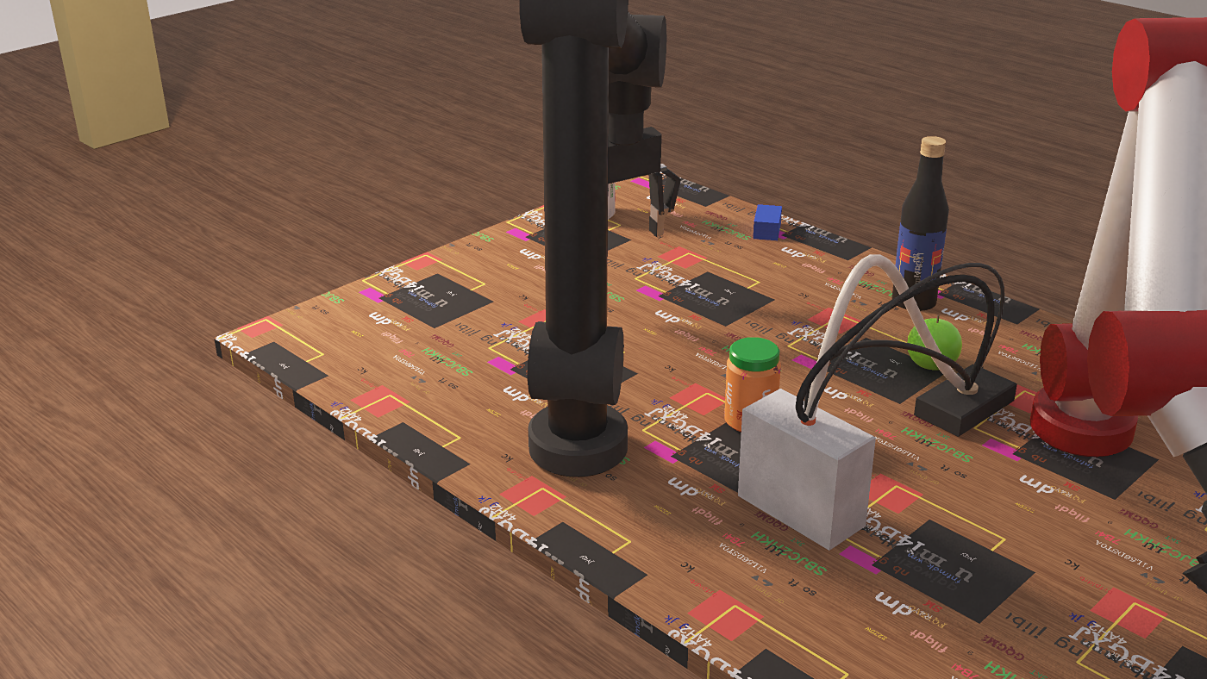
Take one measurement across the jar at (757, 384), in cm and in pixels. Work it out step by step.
Physical span ≈ 6.0 cm
Edge pixels: (725, 383), (779, 386)
Span in the image = √((779 - 725)² + (386 - 383)²) = 54 px
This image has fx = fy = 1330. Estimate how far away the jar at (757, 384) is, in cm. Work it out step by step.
Depth = focal length · physical span / span in the image = 1330 · 6.0 / 54 = 147.8 cm
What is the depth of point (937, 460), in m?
1.488
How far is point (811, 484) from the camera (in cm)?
133.5
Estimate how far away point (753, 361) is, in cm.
148.5
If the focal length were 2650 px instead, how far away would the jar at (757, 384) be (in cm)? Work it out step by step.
Depth = focal length · physical span / span in the image = 2650 · 6.0 / 54 = 294.4 cm
